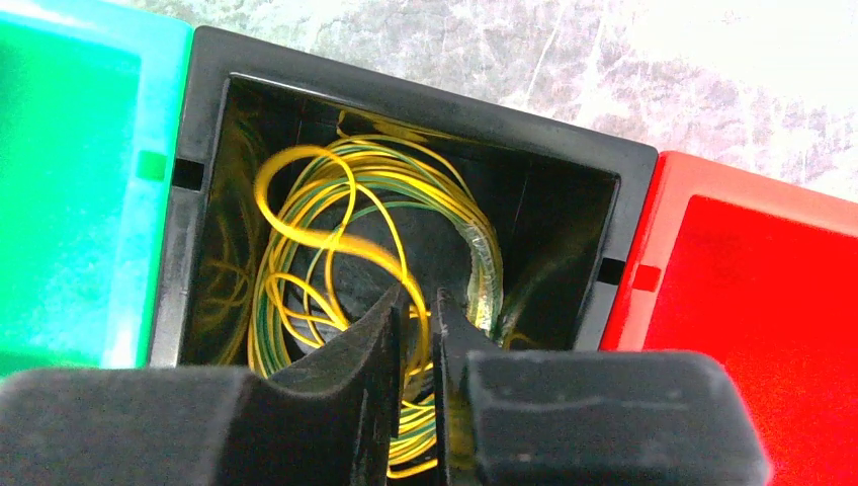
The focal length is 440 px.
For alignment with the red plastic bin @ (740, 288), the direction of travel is right.
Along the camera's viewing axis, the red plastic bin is 20.8 centimeters out.
